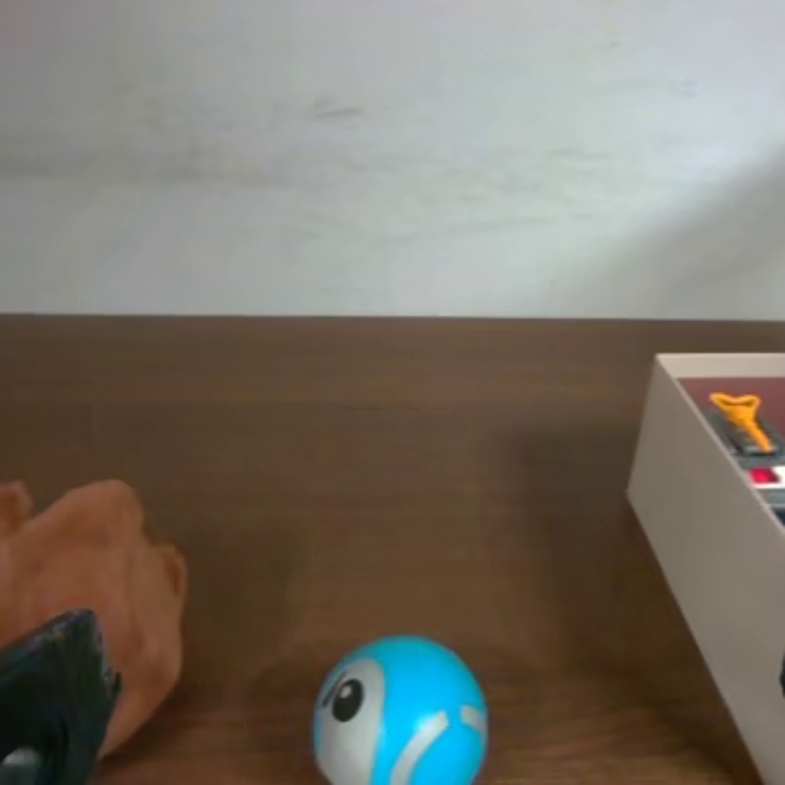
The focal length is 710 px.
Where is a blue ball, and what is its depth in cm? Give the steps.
Location: (402, 707)
Edge pixels: (315, 710), (485, 710)
Apparent size = 485 - 315 = 170 px
True size ≈ 5.5 cm
Depth = focal length · true size / apparent size = 710 · 5.5 / 170 = 23.0 cm
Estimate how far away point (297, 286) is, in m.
0.60
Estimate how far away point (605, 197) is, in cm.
58.5
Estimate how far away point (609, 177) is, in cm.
57.9
